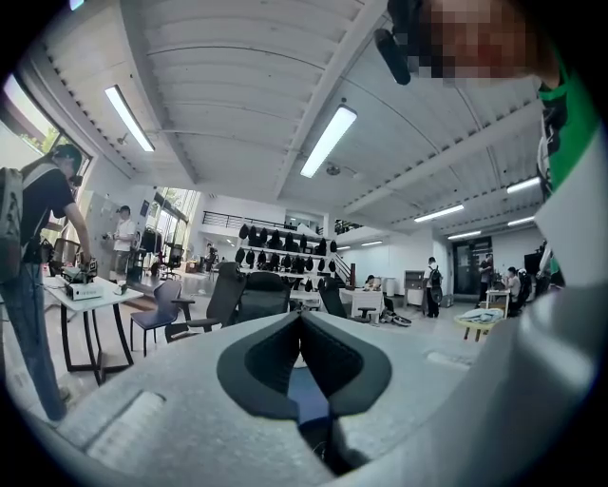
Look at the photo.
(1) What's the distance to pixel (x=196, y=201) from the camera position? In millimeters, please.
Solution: It's about 4805 mm away.
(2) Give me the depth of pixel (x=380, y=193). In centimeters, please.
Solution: Pixel (x=380, y=193) sits about 275.4 cm away.
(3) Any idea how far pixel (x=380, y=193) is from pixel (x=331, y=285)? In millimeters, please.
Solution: Around 2270 mm, point to point.
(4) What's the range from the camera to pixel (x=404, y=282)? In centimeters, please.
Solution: Depth: 444.2 cm.
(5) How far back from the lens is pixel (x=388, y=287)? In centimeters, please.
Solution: The camera is 506.6 cm from pixel (x=388, y=287).
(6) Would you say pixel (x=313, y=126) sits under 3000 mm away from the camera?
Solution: Yes.
